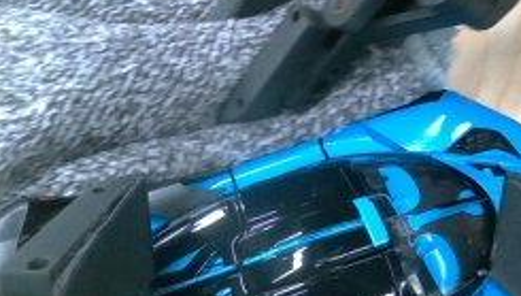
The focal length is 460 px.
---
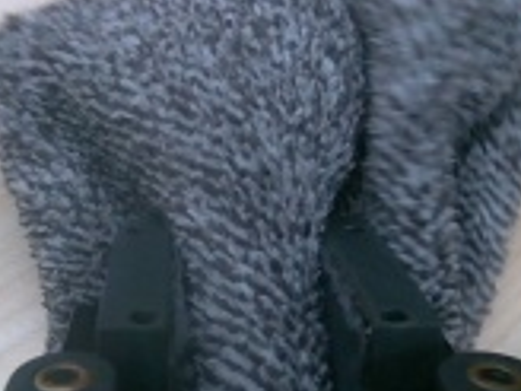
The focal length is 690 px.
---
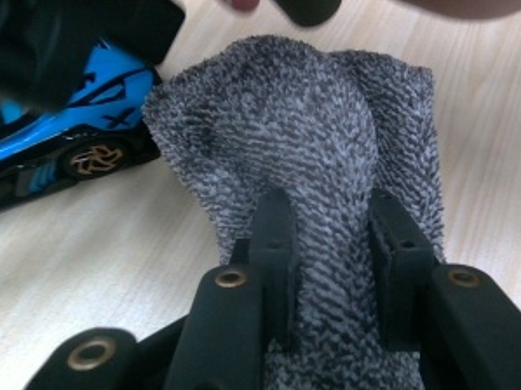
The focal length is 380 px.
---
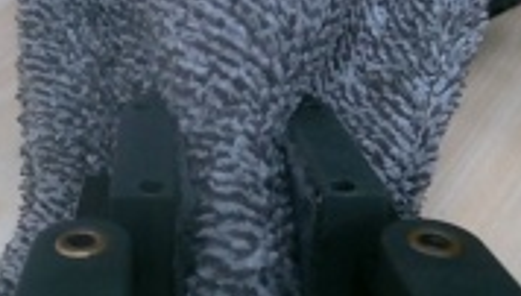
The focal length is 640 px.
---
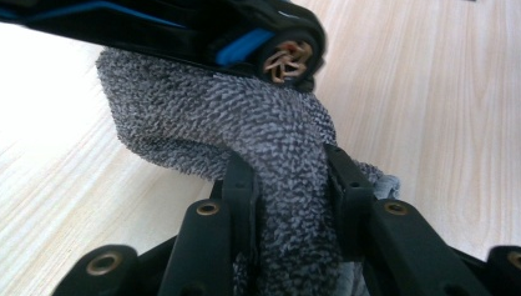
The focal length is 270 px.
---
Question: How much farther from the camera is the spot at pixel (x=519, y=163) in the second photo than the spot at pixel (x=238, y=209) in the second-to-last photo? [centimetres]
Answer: 3.0

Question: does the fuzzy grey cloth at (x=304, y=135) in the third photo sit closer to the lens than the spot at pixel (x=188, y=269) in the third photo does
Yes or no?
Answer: yes

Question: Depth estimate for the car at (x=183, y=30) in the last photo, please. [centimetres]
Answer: 7.4

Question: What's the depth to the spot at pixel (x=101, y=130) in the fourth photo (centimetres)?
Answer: 9.9

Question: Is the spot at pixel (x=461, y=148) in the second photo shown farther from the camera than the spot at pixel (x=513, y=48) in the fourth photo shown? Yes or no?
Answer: no

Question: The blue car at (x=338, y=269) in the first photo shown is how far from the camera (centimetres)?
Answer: 8.4

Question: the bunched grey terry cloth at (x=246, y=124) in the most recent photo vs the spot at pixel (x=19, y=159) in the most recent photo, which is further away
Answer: spot at pixel (x=19, y=159) in the most recent photo

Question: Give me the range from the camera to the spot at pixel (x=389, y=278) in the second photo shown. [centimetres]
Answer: 7.5

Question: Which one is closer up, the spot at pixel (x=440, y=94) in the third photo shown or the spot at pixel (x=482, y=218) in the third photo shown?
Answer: spot at pixel (x=482, y=218) in the third photo shown

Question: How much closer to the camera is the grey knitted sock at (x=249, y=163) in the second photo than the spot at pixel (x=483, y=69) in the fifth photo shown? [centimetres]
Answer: 14.8

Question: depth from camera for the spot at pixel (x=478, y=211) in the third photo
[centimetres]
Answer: 15.2

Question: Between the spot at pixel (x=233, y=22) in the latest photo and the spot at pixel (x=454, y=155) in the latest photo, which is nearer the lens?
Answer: spot at pixel (x=233, y=22) in the latest photo

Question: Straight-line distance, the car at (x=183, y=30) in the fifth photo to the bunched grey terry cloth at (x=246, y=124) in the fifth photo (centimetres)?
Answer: 3.1

